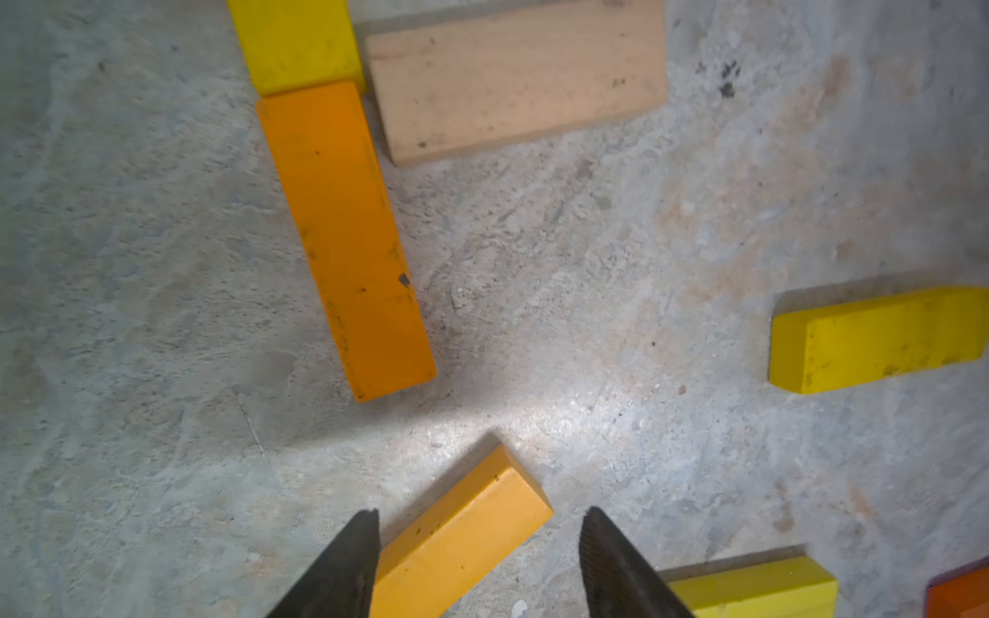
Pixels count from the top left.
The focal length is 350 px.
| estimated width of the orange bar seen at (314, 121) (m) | 0.027 |
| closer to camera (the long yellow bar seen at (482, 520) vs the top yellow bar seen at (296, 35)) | top yellow bar |
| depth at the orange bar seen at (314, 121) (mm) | 97 |
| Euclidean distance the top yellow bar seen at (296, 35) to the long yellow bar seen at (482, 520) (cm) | 15.2 |
